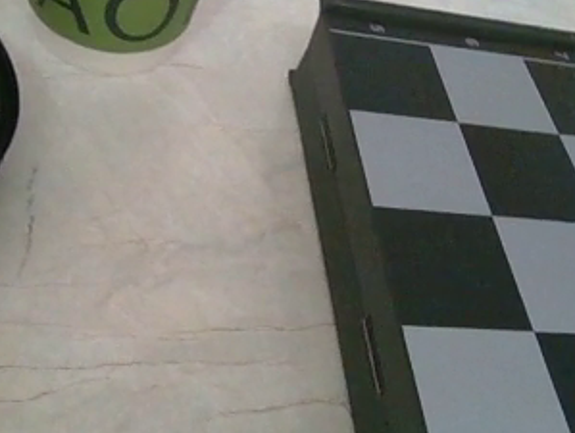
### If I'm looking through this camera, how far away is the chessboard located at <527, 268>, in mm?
233 millimeters.

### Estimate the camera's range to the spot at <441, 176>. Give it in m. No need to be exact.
0.25 meters.

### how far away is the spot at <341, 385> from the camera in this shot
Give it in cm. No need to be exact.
24 centimeters.

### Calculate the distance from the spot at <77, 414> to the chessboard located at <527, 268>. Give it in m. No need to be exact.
0.14 meters.

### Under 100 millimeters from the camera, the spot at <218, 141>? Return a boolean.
False

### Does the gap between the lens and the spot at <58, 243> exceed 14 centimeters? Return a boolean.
True

